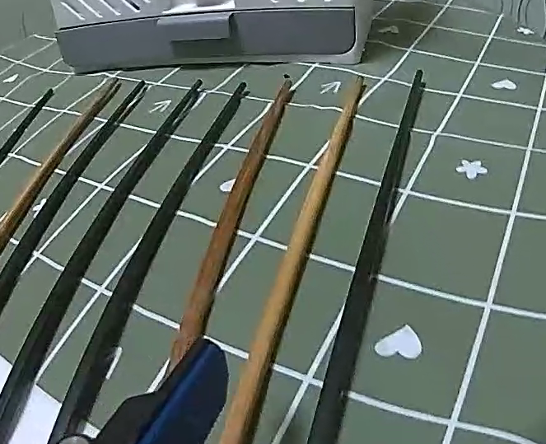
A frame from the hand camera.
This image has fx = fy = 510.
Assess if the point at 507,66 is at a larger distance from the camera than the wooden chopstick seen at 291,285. yep
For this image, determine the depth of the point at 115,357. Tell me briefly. From where the picture was taken, the point at 115,357 is about 7.0 inches away.
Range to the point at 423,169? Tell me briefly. The point at 423,169 lies at roughly 8.9 inches from the camera.
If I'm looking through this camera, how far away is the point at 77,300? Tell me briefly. Along the camera's viewing axis, the point at 77,300 is 8.0 inches out.
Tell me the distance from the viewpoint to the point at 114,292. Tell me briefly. From where the picture was taken, the point at 114,292 is about 7.9 inches away.
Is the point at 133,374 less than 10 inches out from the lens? yep
